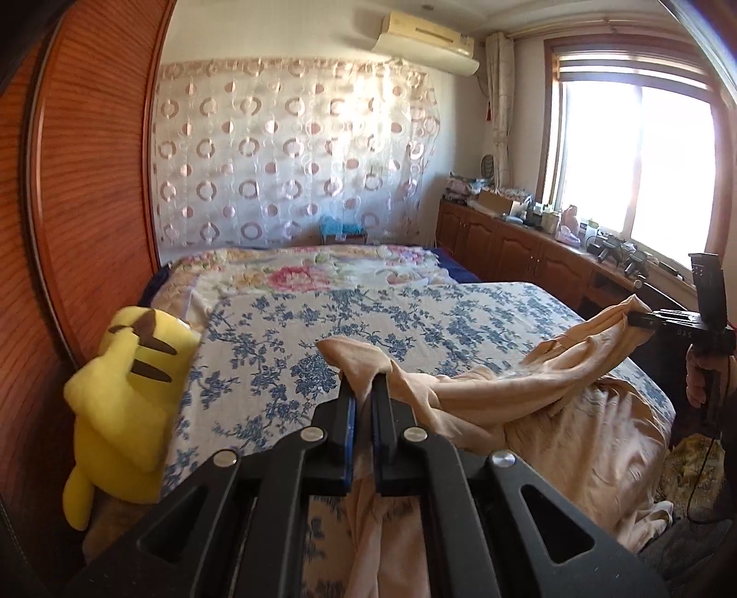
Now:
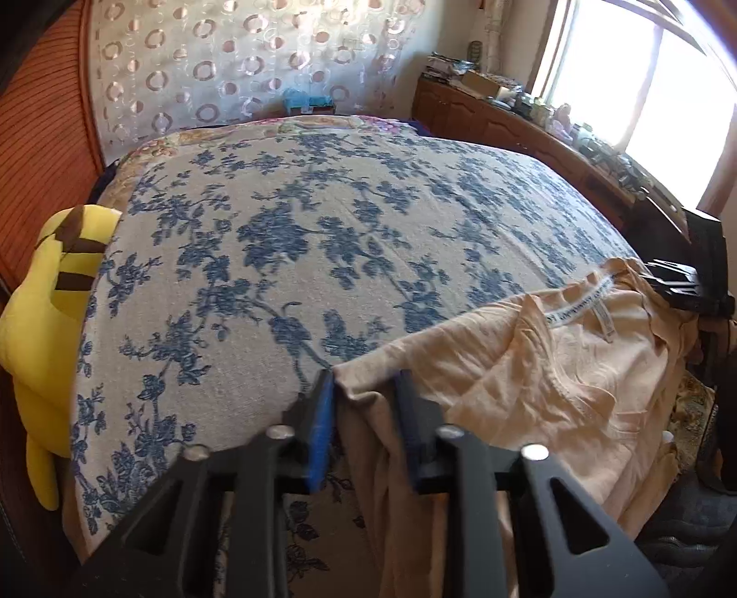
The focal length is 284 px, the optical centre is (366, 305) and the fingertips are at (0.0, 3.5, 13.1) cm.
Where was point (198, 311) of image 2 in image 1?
[267, 416]
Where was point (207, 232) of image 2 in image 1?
[270, 366]
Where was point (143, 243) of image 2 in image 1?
[224, 365]
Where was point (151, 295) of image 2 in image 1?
[233, 401]
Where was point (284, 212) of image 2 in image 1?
[321, 358]
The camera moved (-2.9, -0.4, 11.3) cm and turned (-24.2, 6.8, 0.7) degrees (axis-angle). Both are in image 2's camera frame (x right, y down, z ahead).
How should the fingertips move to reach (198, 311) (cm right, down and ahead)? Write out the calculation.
In image 1: (267, 416)
Lens distortion: too large to triangulate
Depth ≈ 13.8 cm
Right of the camera ≈ -9.3 cm
Down from the camera ≈ 0.3 cm
From the fingertips = (right, down, depth) - fingertips = (-9.3, 0.3, 13.8) - (0.0, 3.5, 13.1) = (-9.3, -3.2, 0.7) cm
Between the fingers? no
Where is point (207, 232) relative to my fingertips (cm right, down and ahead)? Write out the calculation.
In image 1: (270, 366)
Lens distortion: too large to triangulate
Depth ≈ 17.6 cm
Right of the camera ≈ -11.4 cm
Down from the camera ≈ -5.3 cm
From the fingertips = (right, down, depth) - fingertips = (-11.4, -5.3, 17.6) - (0.0, 3.5, 13.1) = (-11.4, -8.8, 4.5) cm
Between the fingers? no
